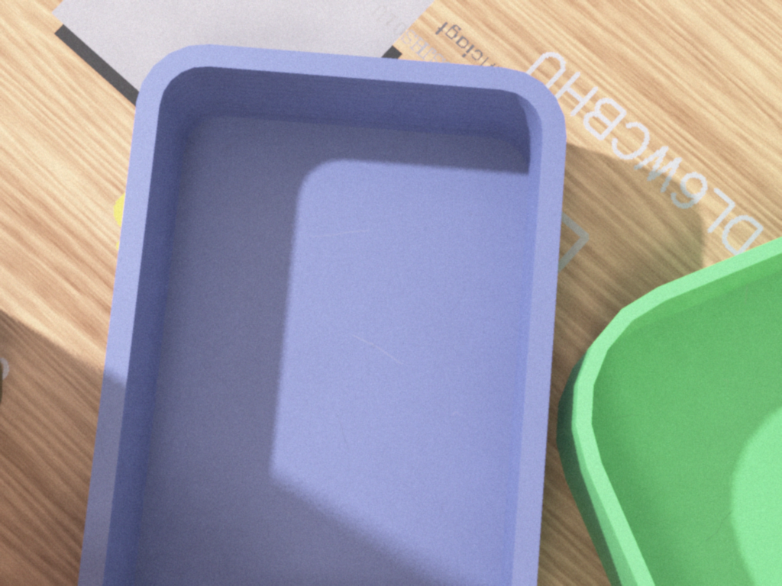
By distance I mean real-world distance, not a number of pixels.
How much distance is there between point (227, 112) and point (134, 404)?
0.301 feet

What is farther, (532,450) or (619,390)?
(619,390)

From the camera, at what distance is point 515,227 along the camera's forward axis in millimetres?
422

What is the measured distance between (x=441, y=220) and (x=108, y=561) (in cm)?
13.2

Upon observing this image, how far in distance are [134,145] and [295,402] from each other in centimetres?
8.4

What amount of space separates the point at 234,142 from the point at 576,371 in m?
0.117

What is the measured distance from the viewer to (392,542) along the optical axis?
40.6cm

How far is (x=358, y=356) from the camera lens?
1.364 ft

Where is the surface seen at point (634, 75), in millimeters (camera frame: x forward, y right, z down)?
(433, 70, -63)

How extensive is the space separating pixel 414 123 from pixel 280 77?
4.7 cm

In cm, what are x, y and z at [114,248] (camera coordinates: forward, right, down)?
(42.5, -7.8, -1.3)

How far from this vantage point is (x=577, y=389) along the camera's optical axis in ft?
1.209

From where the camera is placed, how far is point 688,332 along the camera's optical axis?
0.416 meters

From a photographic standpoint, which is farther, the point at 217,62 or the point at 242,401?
the point at 242,401

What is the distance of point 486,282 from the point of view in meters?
0.419

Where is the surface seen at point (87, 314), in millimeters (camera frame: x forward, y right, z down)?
(422, -85, 6)

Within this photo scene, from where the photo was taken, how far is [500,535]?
40.7cm

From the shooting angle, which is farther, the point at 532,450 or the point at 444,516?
the point at 444,516

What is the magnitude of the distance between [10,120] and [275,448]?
0.402ft

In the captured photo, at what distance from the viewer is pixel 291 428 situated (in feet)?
1.353

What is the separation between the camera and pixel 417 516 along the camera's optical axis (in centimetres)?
40.8
